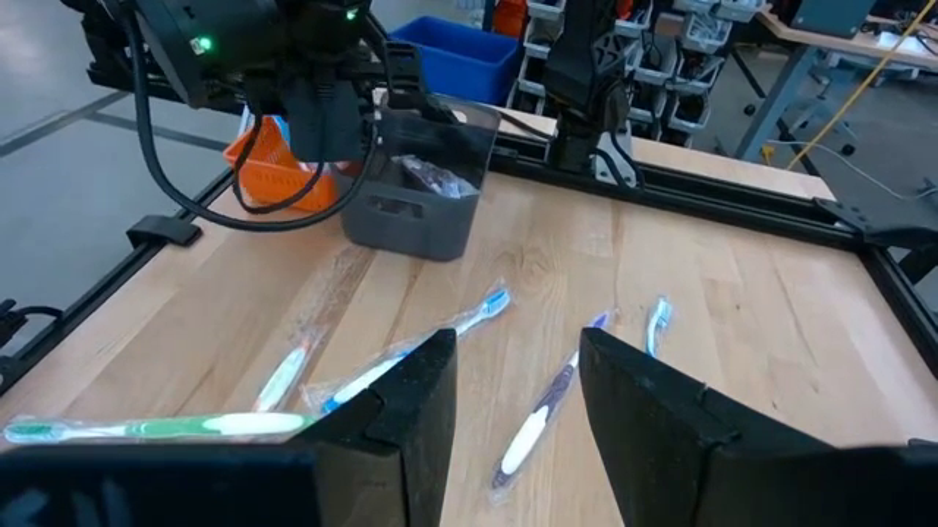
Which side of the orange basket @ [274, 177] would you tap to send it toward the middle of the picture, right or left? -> left
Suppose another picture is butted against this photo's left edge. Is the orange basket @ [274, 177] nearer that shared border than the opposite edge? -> yes
